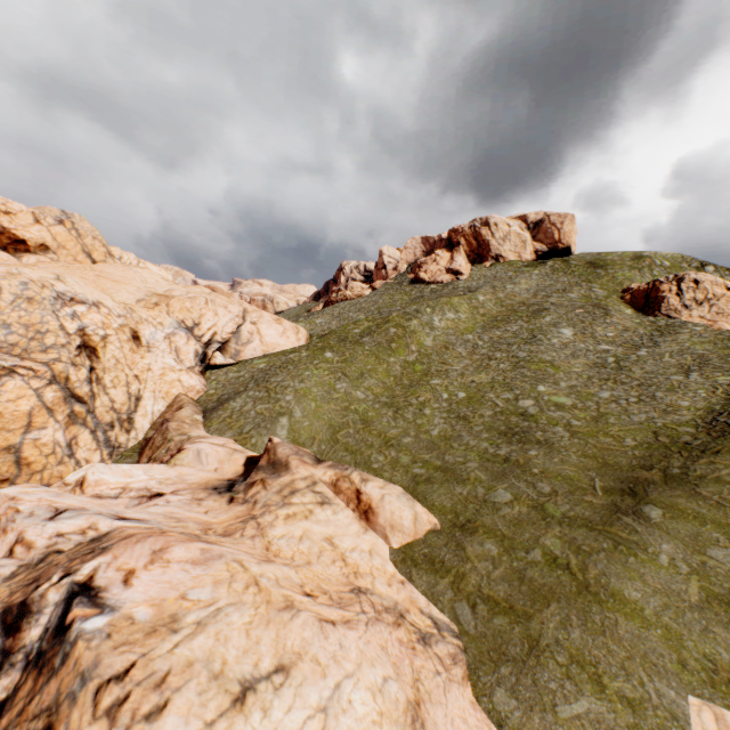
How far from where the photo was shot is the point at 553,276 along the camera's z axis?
217 feet

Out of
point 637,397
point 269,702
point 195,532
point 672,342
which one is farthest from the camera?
point 672,342

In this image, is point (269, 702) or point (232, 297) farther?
point (232, 297)

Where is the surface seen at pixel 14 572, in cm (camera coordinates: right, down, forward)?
(-978, 577, 1018)

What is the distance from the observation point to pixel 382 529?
58.3ft

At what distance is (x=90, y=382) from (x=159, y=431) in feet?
18.4

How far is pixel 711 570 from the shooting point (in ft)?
45.4

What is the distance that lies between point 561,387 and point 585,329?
1633 centimetres

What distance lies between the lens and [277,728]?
6.77 metres

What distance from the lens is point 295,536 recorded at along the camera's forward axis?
1514 cm

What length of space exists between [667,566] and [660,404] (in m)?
17.1

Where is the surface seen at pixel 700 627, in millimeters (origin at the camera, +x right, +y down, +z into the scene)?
(11065, 8661, 12023)

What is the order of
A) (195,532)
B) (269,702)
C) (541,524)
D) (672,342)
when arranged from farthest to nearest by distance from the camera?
(672,342), (541,524), (195,532), (269,702)

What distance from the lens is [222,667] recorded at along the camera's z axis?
288 inches

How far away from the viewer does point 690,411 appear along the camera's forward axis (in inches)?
995

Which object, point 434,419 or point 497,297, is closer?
point 434,419

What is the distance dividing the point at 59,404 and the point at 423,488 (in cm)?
2380

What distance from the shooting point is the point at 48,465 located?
74.1 feet

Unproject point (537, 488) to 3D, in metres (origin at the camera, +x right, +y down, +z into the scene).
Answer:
(9.50, 6.80, 20.06)

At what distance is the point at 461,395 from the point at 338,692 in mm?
28363

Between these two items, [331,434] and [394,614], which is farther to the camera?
[331,434]

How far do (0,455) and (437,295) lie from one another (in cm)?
6155

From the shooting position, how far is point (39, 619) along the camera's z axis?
26.9 feet
